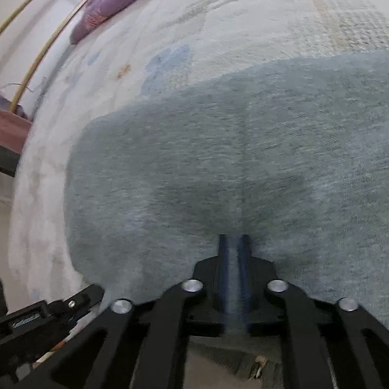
Any idea how far pixel (x=77, y=288) is from pixel (x=360, y=137)?
1: 0.314 m 2: 0.137 m 3: 0.208 m 4: 0.091 m
1
Depth-wise, which is further back, pixel (x=327, y=71) or pixel (x=313, y=10)?
1: pixel (x=327, y=71) 2: pixel (x=313, y=10)
2
I need to know if pixel (x=77, y=288) is closer than 0.097 m to the camera.
1: No 2: Yes
1
Work out how far pixel (x=360, y=137) is from the camera's viewpoint.
1: 0.254 m 2: 0.088 m 3: 0.052 m 4: 0.150 m
2
Determine whether pixel (x=238, y=186) or pixel (x=354, y=197) is closer to the camera.
1: pixel (x=238, y=186) 2: pixel (x=354, y=197)
2
Find the depth of pixel (x=205, y=69).
1: 0.347 m 2: 0.191 m 3: 0.105 m
2
